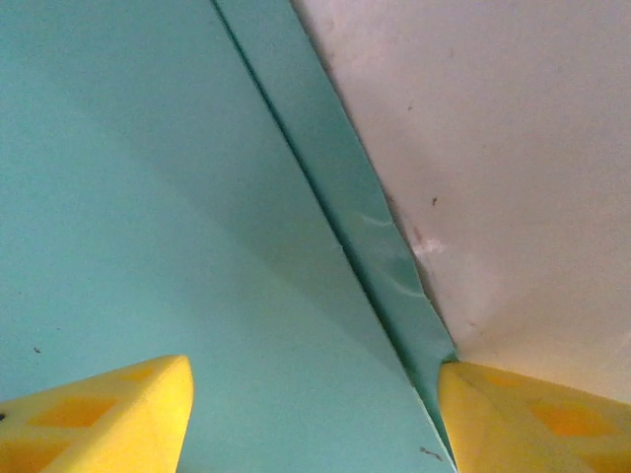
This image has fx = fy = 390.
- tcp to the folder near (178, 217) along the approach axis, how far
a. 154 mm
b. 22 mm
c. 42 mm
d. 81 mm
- b. 22 mm
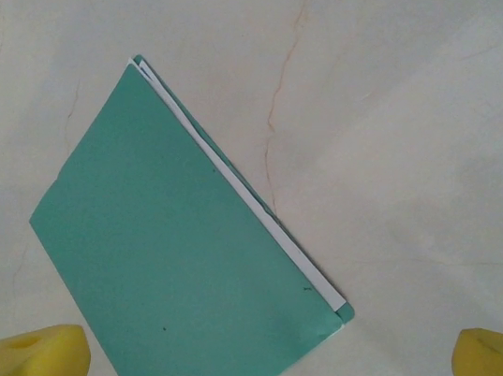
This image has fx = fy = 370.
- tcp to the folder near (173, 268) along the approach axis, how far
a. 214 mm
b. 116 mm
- a. 214 mm
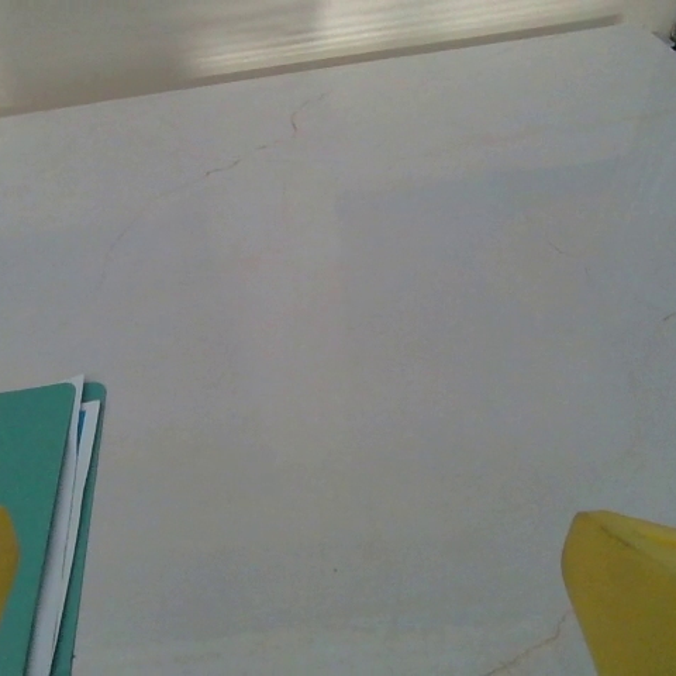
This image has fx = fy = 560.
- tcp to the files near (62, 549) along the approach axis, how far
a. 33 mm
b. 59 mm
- b. 59 mm
